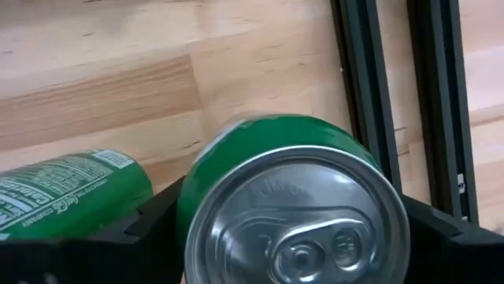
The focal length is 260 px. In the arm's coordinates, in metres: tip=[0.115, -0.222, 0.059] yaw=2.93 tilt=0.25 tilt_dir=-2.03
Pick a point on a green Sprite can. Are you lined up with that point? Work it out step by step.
Green Sprite can: at (293, 218)
Where the gripper would land: (281, 185)
Error right in the picture ≈ -0.004 m
Error up in the picture ≈ 0.003 m
Picture right, in the arm's axes = (cos(yaw), sin(yaw)) = (cos(2.93), sin(2.93)) = (-0.978, 0.210)
Picture up, in the arm's axes = (-sin(yaw), cos(yaw)) = (-0.210, -0.978)
Move = error right × picture right + error up × picture up = -0.004 × (-0.978, 0.210) + 0.003 × (-0.210, -0.978) = (0.003, -0.004) m
New position = tip + move = (0.115, -0.222) + (0.003, -0.004) = (0.118, -0.226) m
Distance to move = √(0.003² + (-0.004)²) = 0.005 m
Lined up (within 0.02 m)? 0.005 < 0.02, so yes
